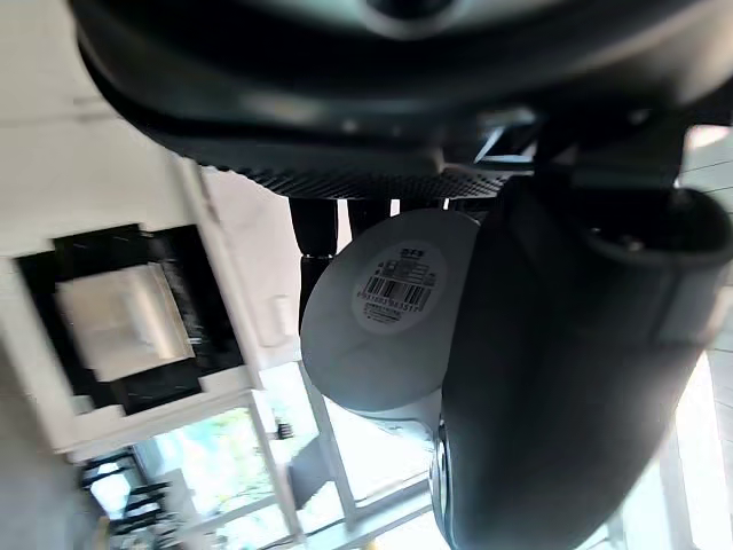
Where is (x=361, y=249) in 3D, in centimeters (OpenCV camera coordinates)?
(-0.7, -1.4, 10.7)

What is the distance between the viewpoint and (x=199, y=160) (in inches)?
2.40

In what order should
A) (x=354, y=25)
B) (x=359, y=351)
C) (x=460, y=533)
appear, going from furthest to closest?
(x=359, y=351) > (x=460, y=533) > (x=354, y=25)

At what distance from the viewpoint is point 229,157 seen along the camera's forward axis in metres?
0.059

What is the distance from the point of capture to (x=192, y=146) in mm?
54

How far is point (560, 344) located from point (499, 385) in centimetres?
1.2

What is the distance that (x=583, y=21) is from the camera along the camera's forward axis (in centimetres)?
3.6

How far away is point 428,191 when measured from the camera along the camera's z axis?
88 mm

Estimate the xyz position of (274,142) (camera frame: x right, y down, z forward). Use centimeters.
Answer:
(-1.7, -2.3, 5.1)

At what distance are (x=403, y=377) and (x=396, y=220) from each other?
0.162 ft

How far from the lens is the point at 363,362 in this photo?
8.8 centimetres

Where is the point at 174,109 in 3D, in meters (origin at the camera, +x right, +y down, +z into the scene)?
(-0.029, -0.025, 0.047)

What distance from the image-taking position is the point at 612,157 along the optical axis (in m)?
0.044

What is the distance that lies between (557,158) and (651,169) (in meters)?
0.011

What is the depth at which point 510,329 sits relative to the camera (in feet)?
0.157

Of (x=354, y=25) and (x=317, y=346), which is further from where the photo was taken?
(x=317, y=346)

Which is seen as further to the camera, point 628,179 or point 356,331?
point 356,331

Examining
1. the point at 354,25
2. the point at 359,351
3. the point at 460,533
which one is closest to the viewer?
the point at 354,25

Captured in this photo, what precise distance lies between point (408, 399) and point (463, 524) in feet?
0.082

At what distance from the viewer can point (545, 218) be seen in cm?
4.2

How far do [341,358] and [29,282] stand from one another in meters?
1.117
